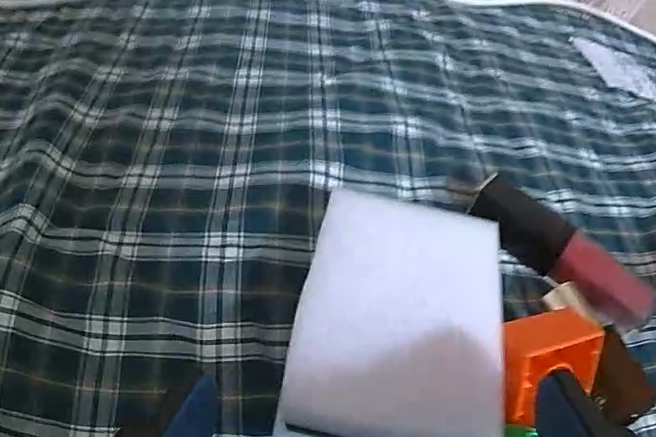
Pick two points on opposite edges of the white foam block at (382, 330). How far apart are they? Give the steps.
Actual size ≈ 6.0 cm
Opposite edges: (296, 314), (503, 354)
Size in the image = √((503 − 296)² + (354 − 314)²) = 211 px
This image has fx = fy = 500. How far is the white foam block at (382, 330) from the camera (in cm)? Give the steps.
Depth = focal length × actual size / size in the image = 500 × 6.0 / 211 = 14.2 cm
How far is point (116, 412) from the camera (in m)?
0.13
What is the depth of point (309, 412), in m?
0.12
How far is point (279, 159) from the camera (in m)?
0.21
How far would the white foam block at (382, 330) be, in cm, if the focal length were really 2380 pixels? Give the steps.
Depth = focal length × actual size / size in the image = 2380 × 6.0 / 211 = 67.7 cm
